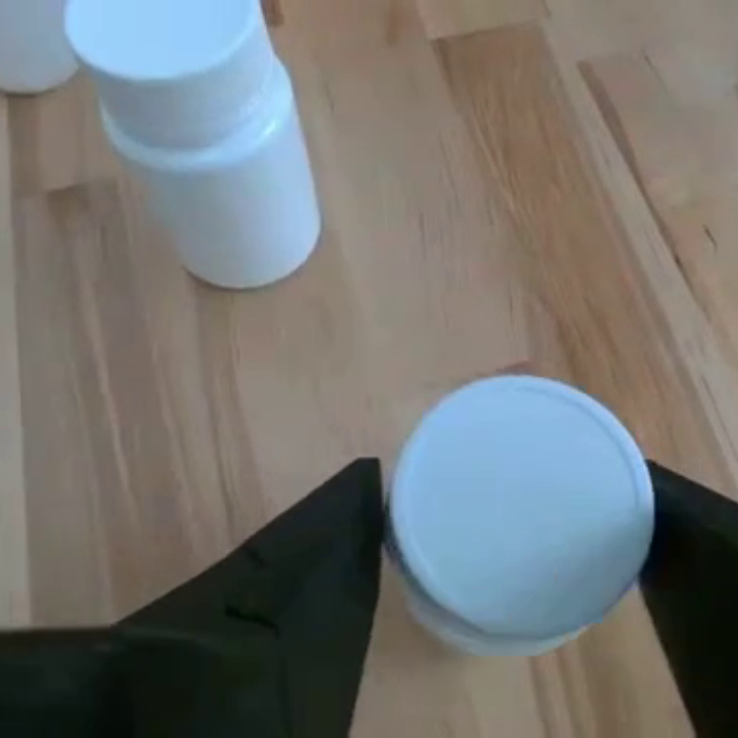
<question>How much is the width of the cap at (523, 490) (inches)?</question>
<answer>1.4 inches, roughly.</answer>
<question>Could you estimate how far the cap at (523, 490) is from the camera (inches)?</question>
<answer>I'd say 3.4 inches.</answer>
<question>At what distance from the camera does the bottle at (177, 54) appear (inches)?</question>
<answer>Roughly 4.6 inches.</answer>
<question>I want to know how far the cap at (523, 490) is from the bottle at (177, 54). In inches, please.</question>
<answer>Best guess: 3.8 inches.</answer>
